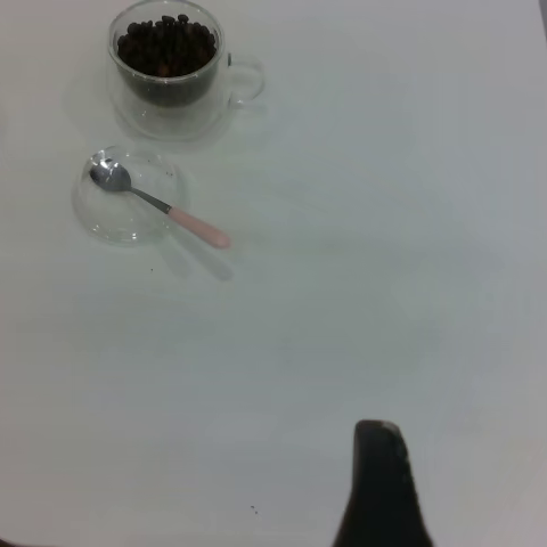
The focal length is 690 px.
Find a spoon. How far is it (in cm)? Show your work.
Pixel: (107, 173)
Edge pixels: (94, 165), (220, 248)
Span in the image = sqrt((220 - 94)**2 + (248 - 165)**2) = 151 px
Real span ~ 12.3 cm
Distance from the camera = focal length * real span / span in the image = 690 * 12.3 / 151 = 56.2 cm
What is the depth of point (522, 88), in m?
0.632
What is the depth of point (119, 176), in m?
0.552
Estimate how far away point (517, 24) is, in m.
0.670
